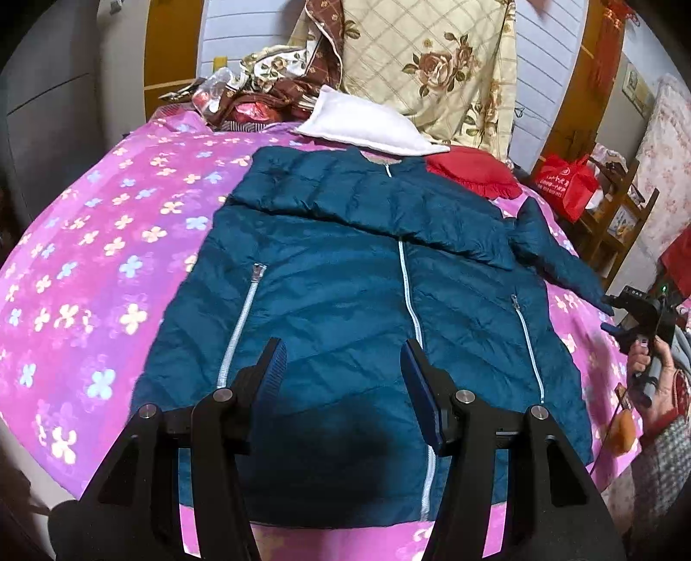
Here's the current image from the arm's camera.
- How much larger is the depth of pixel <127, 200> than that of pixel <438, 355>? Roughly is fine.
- 5 in
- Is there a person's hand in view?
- Yes, on the right
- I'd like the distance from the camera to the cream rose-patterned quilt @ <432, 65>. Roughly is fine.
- 28 in
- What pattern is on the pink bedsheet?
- Floral
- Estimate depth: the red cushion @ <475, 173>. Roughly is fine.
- 25 in
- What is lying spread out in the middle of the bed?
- A teal puffer jacket
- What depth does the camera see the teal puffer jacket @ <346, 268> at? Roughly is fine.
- 12 in
